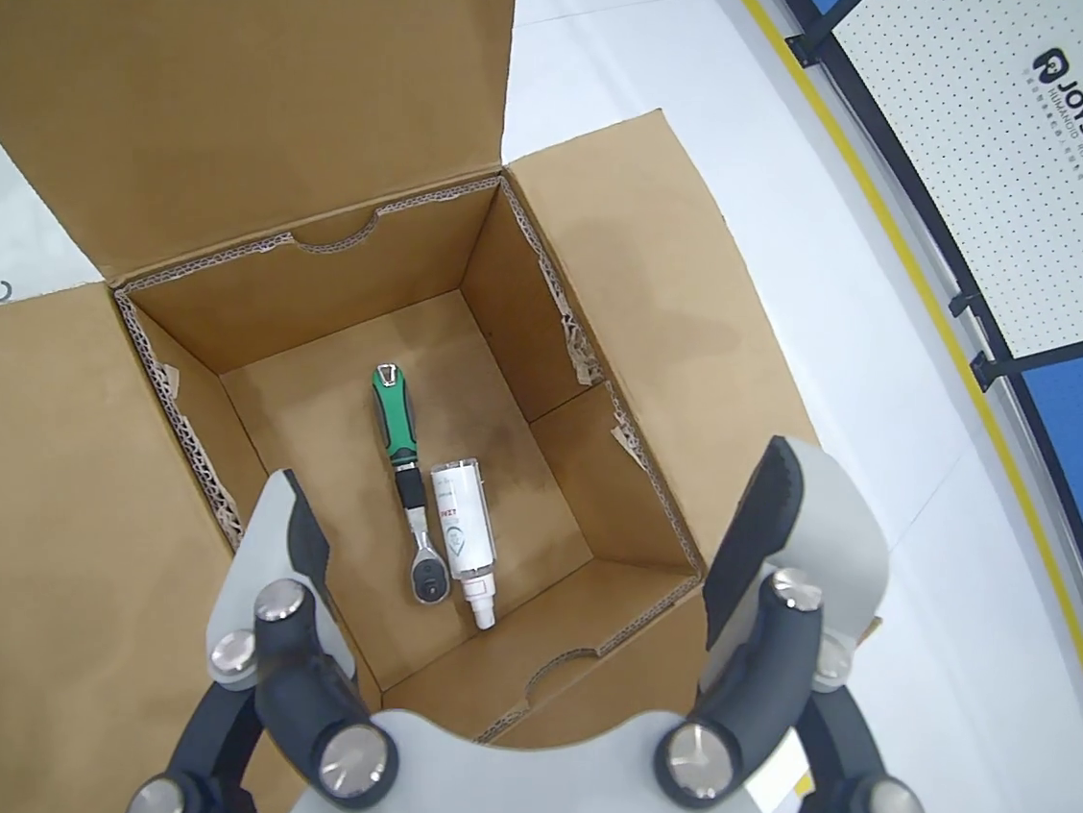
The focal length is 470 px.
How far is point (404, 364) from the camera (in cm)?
40.8
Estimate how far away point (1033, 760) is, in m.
1.633
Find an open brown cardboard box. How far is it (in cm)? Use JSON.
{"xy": [313, 312], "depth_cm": 34.5}
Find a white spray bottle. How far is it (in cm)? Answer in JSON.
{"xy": [462, 529], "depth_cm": 36.1}
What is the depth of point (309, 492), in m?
0.370
